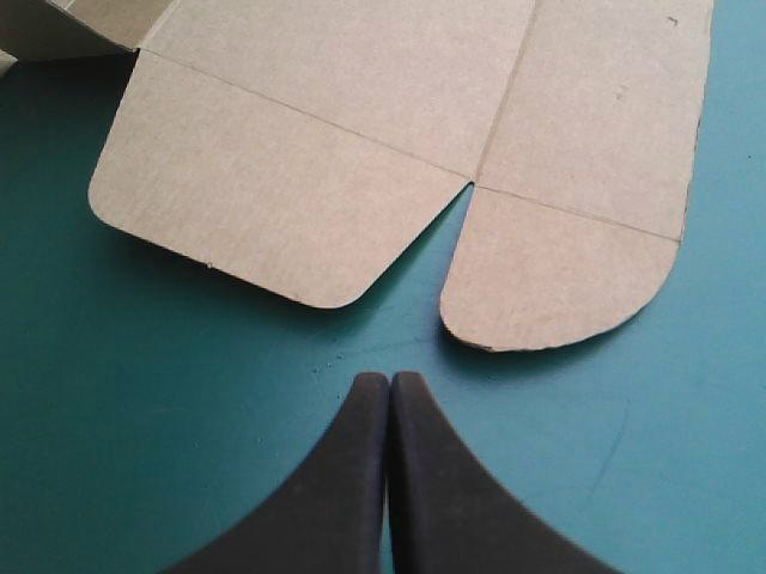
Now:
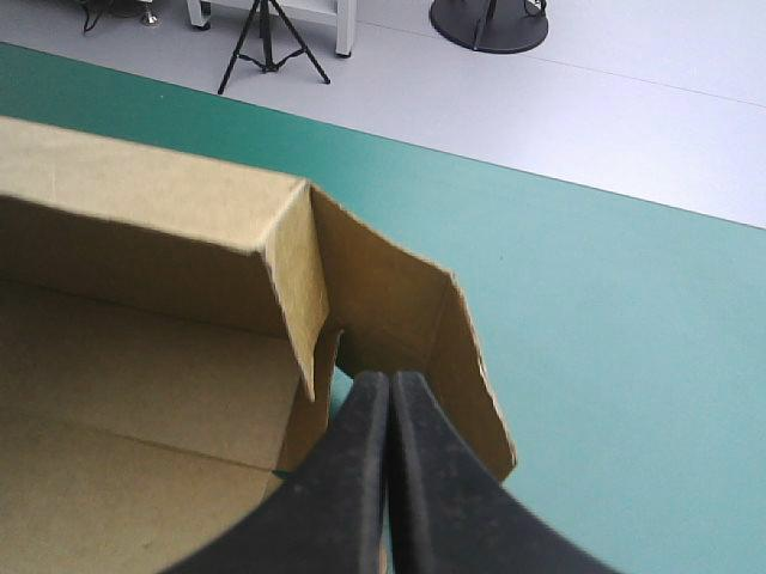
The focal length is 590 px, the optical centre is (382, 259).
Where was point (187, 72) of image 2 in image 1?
out of view
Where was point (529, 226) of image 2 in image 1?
out of view
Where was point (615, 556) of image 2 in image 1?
out of view
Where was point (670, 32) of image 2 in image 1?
out of view
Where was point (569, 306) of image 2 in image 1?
out of view
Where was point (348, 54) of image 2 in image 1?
out of view
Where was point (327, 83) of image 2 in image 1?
out of view
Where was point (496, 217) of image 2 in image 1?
out of view
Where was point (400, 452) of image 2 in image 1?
on the gripper
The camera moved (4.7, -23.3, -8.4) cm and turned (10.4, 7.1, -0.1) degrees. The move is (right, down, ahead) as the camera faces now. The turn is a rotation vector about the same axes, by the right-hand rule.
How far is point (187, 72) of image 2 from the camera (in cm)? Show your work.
In image 1: out of view, so can't triangulate
Depth by eye ≈ 240.1 cm
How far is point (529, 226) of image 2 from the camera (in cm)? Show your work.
In image 1: out of view, so can't triangulate
Depth by eye ≈ 65.0 cm
